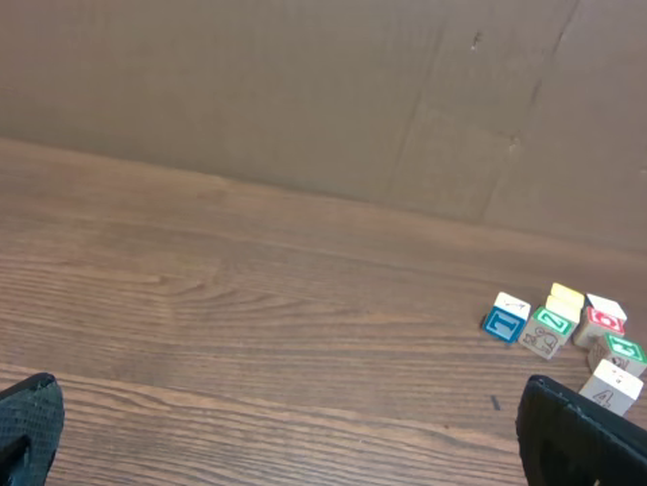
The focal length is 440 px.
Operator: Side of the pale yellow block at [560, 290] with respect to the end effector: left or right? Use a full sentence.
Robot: In the photo, the pale yellow block at [560, 290] is found to the right of the gripper.
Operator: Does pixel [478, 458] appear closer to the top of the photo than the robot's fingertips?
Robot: No.
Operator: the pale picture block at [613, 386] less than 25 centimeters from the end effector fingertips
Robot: no
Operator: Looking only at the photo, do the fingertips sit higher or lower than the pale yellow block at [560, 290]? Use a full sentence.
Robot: In the photo, the fingertips appear lower than the pale yellow block at [560, 290].
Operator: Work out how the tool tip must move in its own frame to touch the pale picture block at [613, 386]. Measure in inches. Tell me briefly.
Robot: You'd move 10.0 inches right, 6.8 inches down and 7.1 inches forward.
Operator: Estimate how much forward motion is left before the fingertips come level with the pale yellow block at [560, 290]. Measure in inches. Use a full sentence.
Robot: Depth-wise, along the approach, the pale yellow block at [560, 290] lies in front of the fingers by 12.0 inches.
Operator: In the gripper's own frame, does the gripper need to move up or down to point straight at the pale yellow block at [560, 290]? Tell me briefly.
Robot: The gripper should go down.
